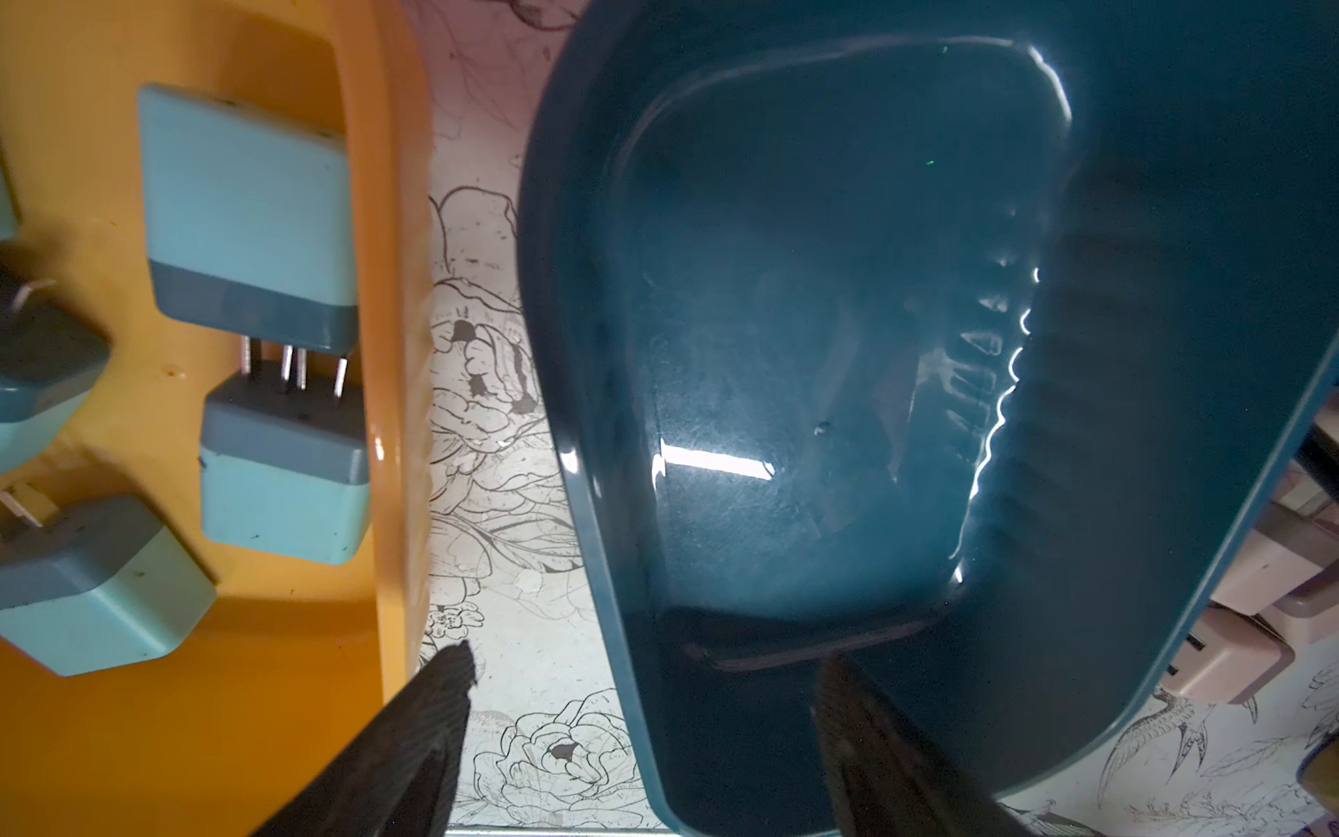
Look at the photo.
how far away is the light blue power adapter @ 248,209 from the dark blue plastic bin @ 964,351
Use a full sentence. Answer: A string stretched from the dark blue plastic bin @ 964,351 to the light blue power adapter @ 248,209 would measure 20.5 cm.
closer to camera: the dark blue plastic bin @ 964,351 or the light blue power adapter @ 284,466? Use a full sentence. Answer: Checking the dark blue plastic bin @ 964,351 against the light blue power adapter @ 284,466, the one with less depth is the light blue power adapter.
